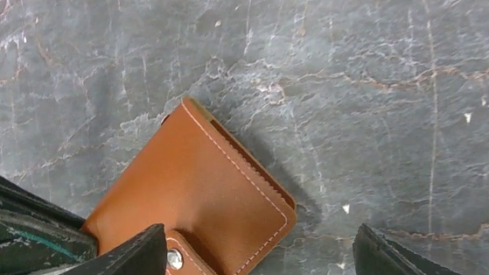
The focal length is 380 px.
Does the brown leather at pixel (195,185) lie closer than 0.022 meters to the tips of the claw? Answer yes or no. No
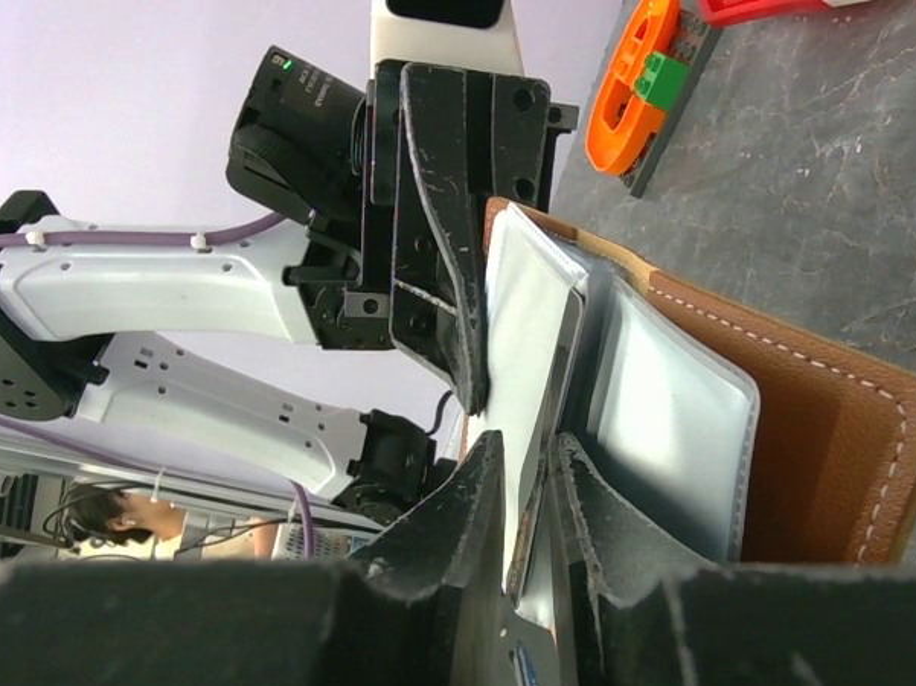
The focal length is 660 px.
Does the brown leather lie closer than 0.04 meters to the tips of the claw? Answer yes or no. No
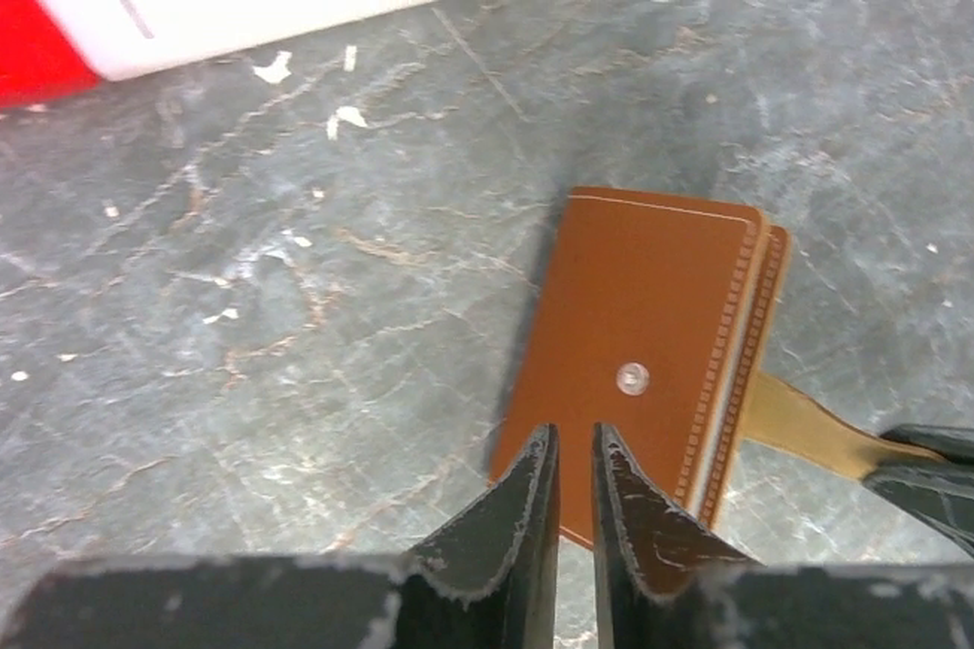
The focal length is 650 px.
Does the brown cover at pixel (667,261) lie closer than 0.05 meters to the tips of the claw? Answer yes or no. No
